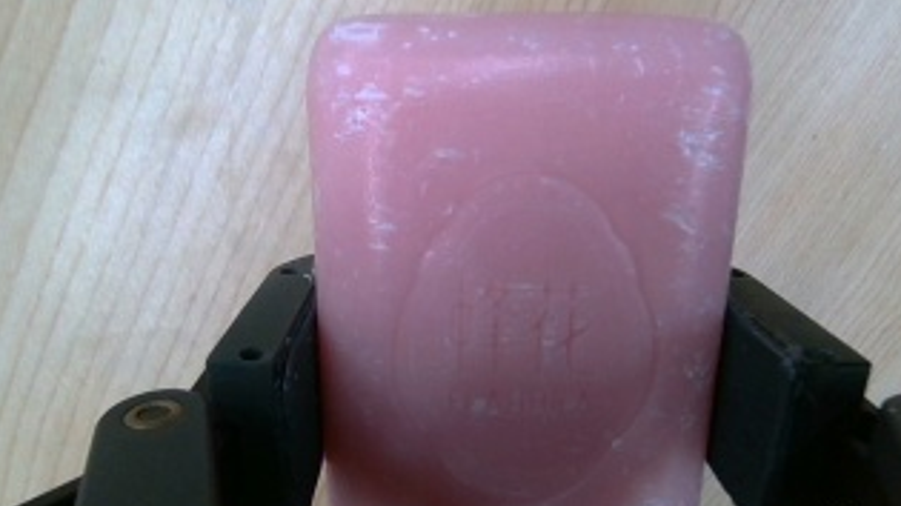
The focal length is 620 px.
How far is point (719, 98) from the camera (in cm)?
6.5
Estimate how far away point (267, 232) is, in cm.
14.4
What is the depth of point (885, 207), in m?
0.147
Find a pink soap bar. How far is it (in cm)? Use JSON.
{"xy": [527, 138], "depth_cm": 6.4}
